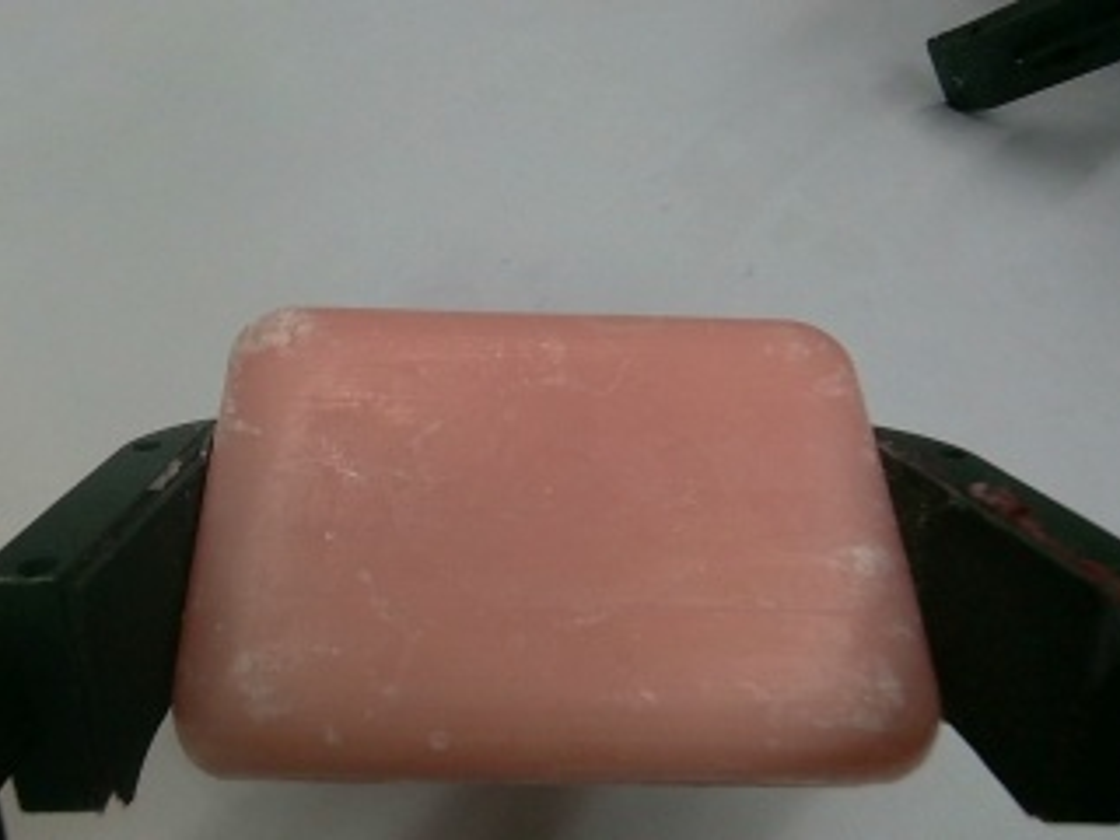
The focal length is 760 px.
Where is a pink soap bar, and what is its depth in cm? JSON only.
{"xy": [547, 579], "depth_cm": 7.4}
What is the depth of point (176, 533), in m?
0.077
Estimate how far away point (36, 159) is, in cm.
19.7
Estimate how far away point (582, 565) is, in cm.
7.4
